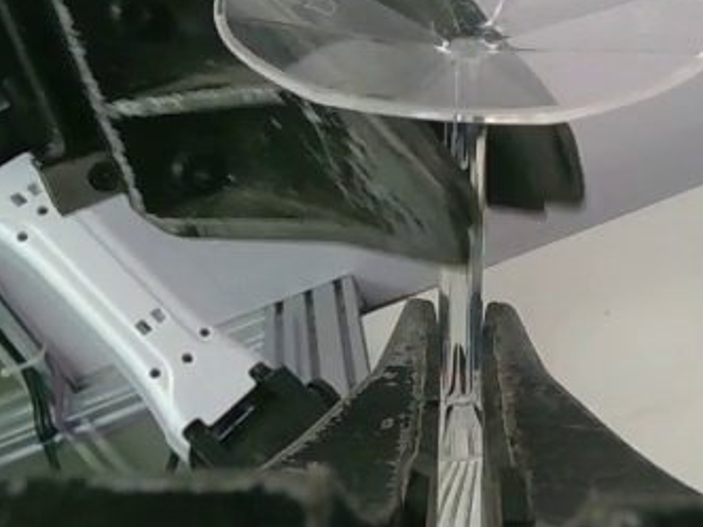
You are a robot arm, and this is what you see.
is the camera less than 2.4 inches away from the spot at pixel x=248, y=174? No.
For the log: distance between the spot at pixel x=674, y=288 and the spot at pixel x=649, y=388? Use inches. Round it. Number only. 4
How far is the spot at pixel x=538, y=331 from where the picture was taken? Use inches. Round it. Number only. 26
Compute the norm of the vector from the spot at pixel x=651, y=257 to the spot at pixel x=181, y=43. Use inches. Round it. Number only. 23
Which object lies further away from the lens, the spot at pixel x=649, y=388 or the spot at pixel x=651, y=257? spot at pixel x=651, y=257
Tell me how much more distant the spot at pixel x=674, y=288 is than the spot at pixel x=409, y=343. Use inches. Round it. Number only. 20
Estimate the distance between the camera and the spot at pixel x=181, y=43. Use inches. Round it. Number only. 6
